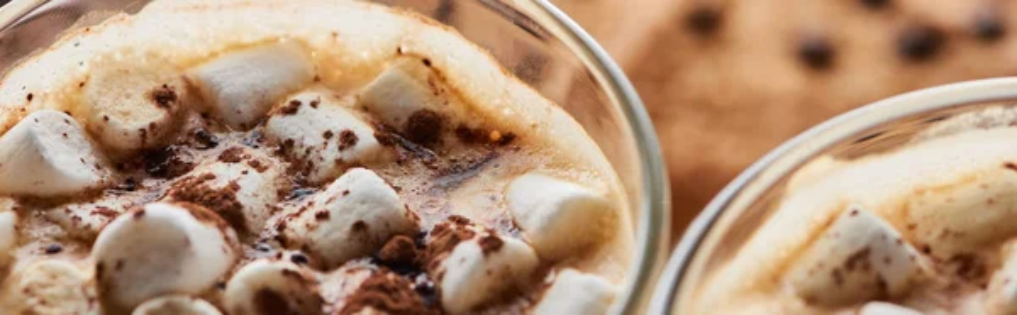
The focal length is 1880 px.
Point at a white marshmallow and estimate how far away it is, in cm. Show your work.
Pixel: (855, 261)
Edges: (787, 275), (916, 251)
Size in the image = sqrt((916 - 787)^2 + (275 - 251)^2) = 131 px
Physical size: about 1.4 cm
Depth = focal length * physical size / size in the image = 1880 * 1.4 / 131 = 20.1 cm
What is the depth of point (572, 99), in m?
0.231
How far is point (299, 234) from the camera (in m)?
0.212
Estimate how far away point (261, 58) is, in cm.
23.9
